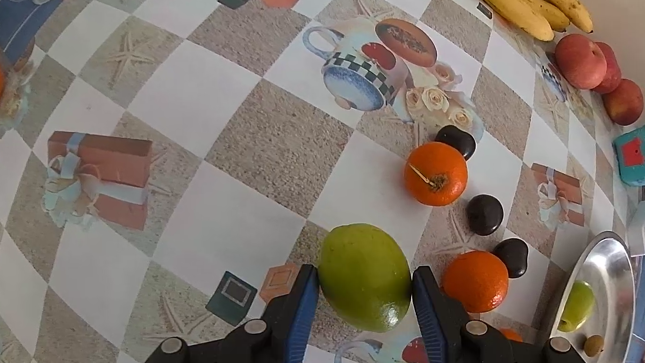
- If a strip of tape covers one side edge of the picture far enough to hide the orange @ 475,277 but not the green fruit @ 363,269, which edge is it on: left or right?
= right
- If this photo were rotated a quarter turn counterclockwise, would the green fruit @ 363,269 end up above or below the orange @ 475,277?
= below
